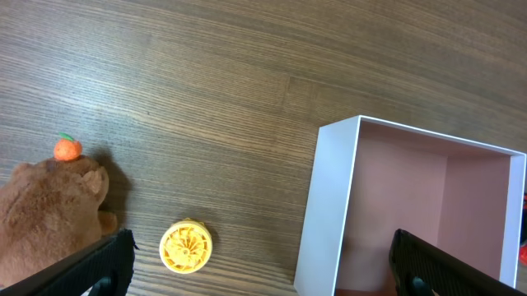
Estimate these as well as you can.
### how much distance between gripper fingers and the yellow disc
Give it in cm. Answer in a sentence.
Measured at the fingertips, my distance to the yellow disc is 19.7 cm.

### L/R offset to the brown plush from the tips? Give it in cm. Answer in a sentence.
The side-to-side move that centers the gripper on the brown plush is 15.9 cm to the left.

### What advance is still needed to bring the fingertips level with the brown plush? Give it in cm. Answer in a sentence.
The approach-axis offset between the TCP and the brown plush is 8.5 cm.

